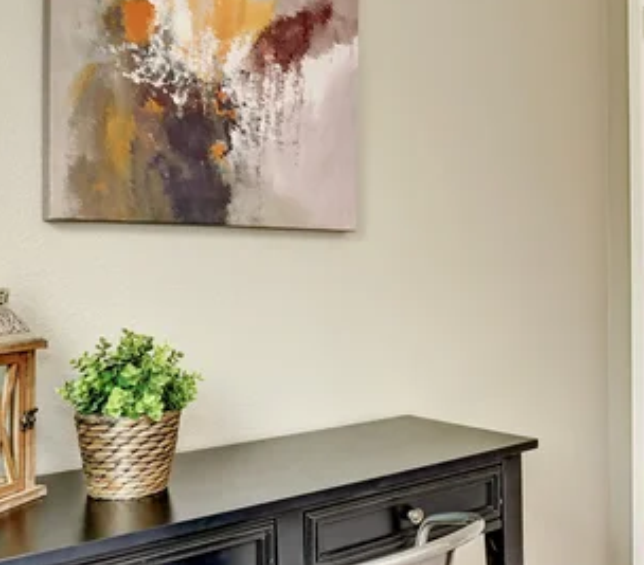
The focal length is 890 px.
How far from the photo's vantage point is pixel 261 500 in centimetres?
141

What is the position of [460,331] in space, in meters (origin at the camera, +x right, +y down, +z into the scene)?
(0.37, 0.13, 2.37)

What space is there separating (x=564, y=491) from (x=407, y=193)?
109 centimetres

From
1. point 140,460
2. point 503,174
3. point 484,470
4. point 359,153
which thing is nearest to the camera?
point 140,460

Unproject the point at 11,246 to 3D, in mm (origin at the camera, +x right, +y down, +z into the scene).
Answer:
(-541, -63, 1571)

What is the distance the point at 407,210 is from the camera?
2238 millimetres

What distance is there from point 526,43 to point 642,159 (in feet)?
1.76

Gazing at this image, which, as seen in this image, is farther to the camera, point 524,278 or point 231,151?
point 524,278

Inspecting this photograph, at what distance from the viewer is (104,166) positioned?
64.9 inches

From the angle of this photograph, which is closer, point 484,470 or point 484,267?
point 484,470

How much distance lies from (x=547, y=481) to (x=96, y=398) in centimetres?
163

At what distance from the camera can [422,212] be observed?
2277 millimetres

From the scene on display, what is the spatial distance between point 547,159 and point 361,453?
1270 millimetres

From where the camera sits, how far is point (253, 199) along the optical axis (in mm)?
1875

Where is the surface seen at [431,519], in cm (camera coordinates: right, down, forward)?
(18, 40, 151)

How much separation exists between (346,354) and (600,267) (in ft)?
3.67

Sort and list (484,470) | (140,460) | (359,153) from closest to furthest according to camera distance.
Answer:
1. (140,460)
2. (484,470)
3. (359,153)

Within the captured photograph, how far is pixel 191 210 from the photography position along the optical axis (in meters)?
1.77

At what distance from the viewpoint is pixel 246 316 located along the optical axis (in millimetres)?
1899

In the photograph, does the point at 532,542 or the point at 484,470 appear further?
the point at 532,542

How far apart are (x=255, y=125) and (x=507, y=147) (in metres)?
0.92

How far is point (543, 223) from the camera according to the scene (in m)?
2.62

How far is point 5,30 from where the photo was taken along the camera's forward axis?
157 centimetres
